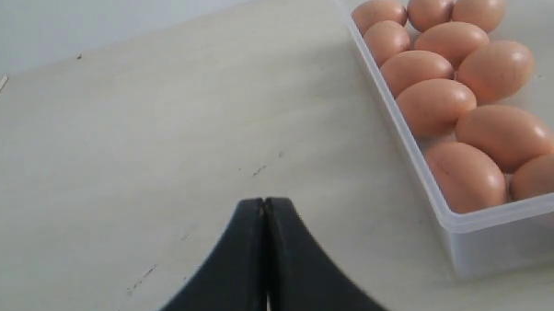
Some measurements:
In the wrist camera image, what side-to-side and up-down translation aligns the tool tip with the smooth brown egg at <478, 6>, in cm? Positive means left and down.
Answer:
[-19, -2]
